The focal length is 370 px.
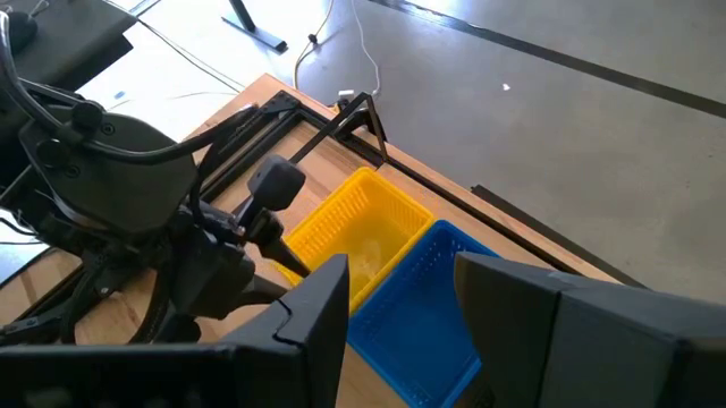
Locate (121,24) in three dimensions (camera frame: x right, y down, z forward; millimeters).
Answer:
(-507, -373, 749)

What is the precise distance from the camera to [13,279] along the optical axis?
2.019 ft

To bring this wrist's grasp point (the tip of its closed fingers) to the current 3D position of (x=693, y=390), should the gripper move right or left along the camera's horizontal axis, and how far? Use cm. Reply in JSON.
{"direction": "right", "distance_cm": 2.1}

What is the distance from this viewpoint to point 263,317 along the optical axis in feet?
0.229

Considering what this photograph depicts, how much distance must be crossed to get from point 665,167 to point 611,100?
371 mm

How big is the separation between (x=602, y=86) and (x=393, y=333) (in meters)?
1.683

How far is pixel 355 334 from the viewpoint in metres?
0.352

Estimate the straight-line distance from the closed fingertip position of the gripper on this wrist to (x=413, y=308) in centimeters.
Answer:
33.9

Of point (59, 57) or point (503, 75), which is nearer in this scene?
point (59, 57)

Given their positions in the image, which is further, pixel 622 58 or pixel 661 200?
pixel 622 58

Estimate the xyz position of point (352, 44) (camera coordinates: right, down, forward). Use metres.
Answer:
(-0.094, -0.950, 2.163)

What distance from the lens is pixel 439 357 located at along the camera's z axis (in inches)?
15.86

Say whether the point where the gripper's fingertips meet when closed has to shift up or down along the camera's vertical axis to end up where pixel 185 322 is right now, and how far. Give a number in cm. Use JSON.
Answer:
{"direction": "down", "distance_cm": 6.9}

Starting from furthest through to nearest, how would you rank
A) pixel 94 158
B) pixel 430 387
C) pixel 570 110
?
pixel 570 110
pixel 430 387
pixel 94 158

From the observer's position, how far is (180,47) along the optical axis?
2617 mm

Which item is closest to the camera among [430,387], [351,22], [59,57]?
[430,387]

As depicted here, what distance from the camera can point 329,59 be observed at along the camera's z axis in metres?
2.143

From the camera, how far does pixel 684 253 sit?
118.6 centimetres

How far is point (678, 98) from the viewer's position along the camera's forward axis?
1.488m

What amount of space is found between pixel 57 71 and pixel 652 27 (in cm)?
225.7

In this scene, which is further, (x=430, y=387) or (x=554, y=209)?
(x=554, y=209)

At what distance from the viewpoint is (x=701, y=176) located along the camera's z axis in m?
1.305

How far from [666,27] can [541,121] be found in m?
0.796

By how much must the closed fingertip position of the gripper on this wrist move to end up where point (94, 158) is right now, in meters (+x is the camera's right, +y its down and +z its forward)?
(-0.158, -0.044, 0.087)

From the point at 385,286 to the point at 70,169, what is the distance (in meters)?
0.263

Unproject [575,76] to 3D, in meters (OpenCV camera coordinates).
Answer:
(0.943, -0.587, 1.657)

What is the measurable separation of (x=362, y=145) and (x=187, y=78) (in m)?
2.278
